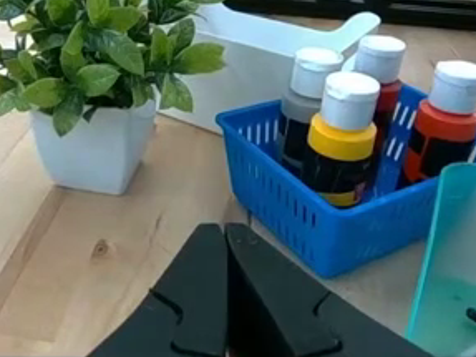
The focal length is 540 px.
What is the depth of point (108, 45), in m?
0.264
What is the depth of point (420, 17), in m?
0.681
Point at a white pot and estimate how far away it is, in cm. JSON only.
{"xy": [90, 156], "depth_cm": 33.4}
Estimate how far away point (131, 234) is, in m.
0.320
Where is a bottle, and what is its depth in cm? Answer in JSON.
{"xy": [337, 161], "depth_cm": 28.2}
